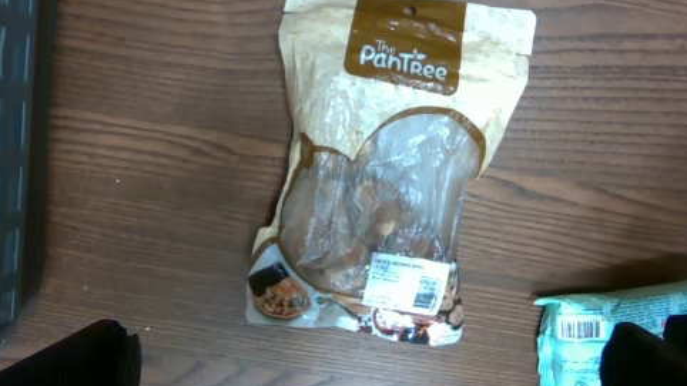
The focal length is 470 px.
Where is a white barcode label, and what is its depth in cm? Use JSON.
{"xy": [576, 326], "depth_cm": 30.9}
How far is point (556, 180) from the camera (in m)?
0.322
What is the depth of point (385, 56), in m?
0.278
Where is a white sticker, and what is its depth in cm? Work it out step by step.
Location: (405, 284)
Endpoints: (369, 277), (443, 290)
Apparent size = √((443 - 369)² + (290 - 277)²) = 75 px
True size ≈ 4.8 cm
Depth = focal length · true size / apparent size = 470 · 4.8 / 75 = 30.1 cm
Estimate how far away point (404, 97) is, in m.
0.279
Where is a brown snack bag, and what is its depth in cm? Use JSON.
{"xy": [405, 67], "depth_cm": 27.8}
